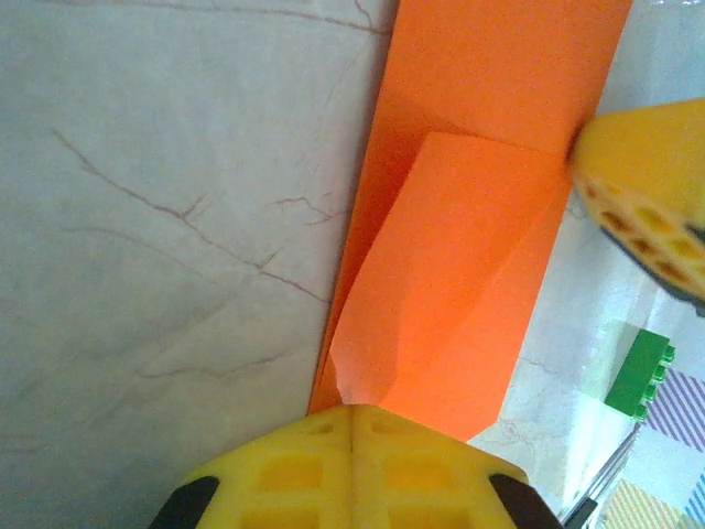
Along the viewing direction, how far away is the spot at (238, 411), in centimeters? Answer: That's 7cm.
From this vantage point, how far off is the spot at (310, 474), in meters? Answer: Approximately 0.07m.
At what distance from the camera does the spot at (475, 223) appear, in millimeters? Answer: It's about 103mm away.
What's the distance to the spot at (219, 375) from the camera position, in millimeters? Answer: Depth: 67mm.
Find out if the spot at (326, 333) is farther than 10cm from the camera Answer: no
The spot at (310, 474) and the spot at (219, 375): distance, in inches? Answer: Close to 1in.
